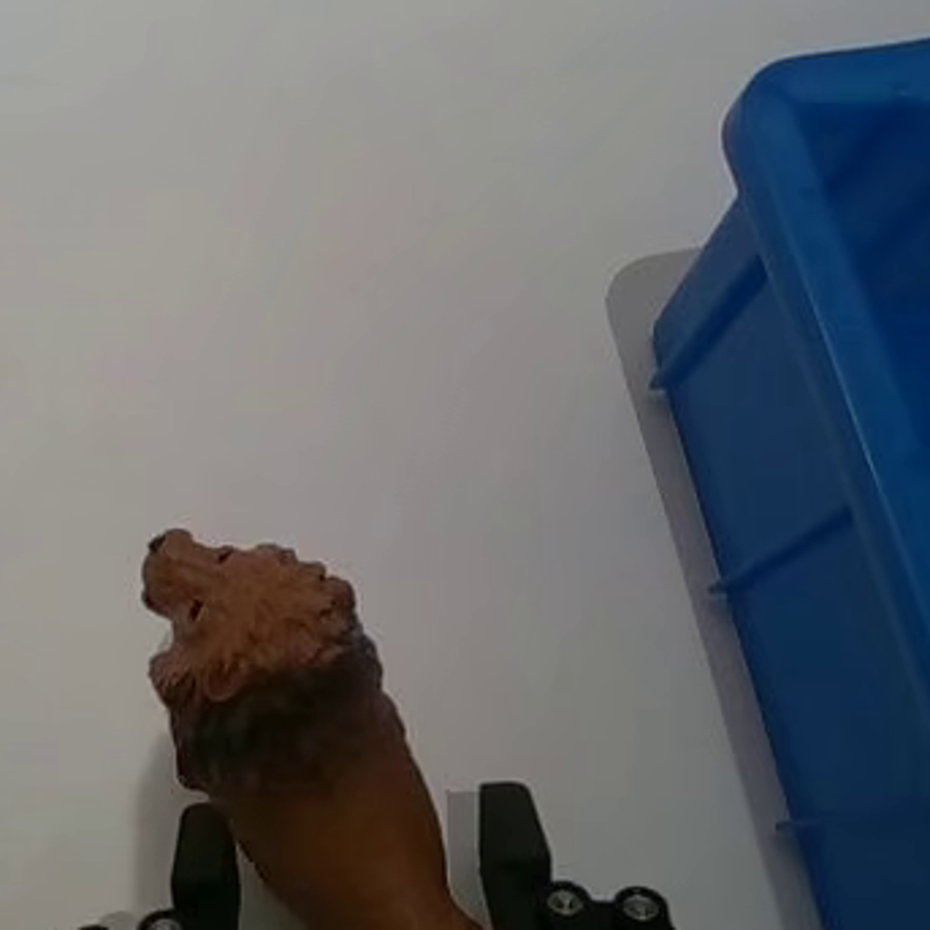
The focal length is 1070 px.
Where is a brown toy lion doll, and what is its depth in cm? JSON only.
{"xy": [286, 730], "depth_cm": 14.0}
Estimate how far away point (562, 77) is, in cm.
26.6
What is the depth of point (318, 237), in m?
0.242
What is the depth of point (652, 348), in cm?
24.0
